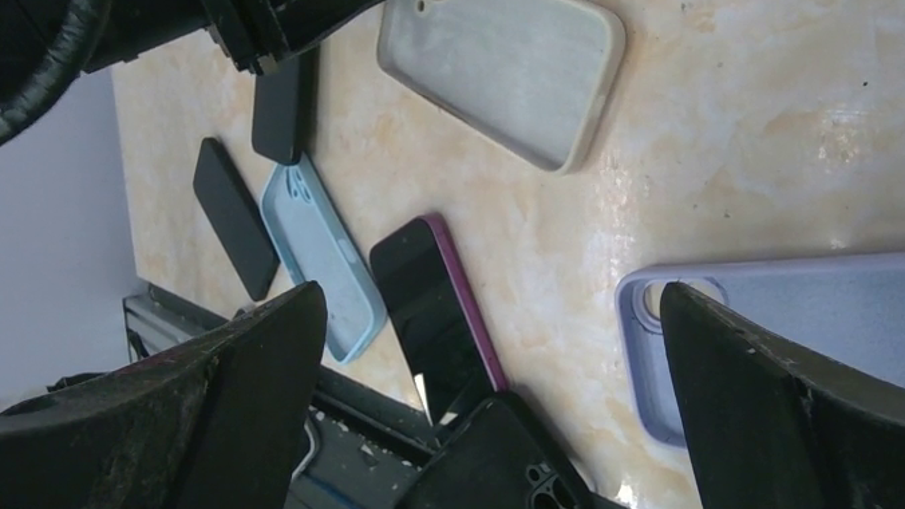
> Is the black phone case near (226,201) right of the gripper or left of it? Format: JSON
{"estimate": "left"}
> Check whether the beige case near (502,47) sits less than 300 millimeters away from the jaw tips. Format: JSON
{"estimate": true}
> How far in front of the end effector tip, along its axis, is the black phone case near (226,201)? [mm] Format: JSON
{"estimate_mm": 249}
